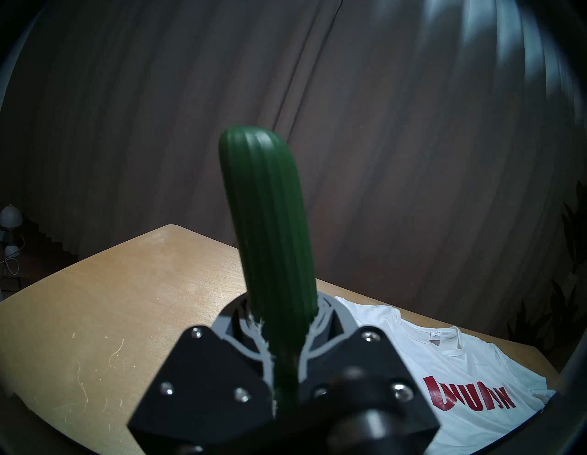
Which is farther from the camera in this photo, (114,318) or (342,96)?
(342,96)

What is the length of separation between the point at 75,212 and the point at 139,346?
1453 millimetres

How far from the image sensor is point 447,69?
34.91 inches

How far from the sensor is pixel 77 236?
1.154m

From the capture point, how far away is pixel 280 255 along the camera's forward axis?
0.084 meters

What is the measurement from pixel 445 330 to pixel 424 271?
29.63 inches

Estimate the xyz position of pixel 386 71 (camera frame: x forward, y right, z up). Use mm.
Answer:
(915, 440, 698)

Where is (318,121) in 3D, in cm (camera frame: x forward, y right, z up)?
(97.7, 13.4, 46.9)

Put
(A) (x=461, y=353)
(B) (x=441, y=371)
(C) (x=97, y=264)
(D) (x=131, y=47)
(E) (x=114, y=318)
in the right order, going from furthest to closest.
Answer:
(D) (x=131, y=47), (A) (x=461, y=353), (B) (x=441, y=371), (C) (x=97, y=264), (E) (x=114, y=318)

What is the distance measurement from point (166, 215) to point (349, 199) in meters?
0.912

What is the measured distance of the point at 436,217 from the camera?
102.7cm

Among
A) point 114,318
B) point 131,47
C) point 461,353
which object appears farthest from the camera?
point 131,47

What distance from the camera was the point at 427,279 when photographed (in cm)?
109.8

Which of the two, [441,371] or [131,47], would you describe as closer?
[441,371]

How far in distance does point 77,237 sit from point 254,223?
5.457 feet

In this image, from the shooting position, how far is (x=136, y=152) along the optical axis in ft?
3.366

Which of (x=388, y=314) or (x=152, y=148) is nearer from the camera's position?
(x=388, y=314)

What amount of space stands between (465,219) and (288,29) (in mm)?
1214

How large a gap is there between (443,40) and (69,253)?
243.5cm

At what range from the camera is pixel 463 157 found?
950 millimetres

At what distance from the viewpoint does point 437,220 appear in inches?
40.50

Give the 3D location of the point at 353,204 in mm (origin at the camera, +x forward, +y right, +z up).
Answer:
(1058, 310, 104)

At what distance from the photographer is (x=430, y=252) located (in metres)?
1.066
